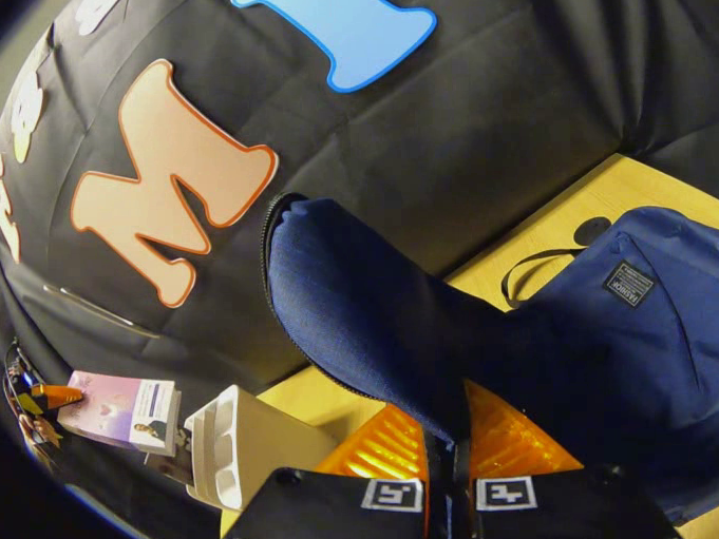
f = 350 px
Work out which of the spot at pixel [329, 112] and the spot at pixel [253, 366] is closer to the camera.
The spot at pixel [329, 112]
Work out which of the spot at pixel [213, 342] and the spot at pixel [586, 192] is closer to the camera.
The spot at pixel [586, 192]
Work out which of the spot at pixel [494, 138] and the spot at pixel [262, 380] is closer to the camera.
The spot at pixel [494, 138]
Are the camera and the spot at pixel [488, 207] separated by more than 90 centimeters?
No
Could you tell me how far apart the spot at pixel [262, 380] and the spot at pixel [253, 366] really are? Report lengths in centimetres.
5.7 centimeters
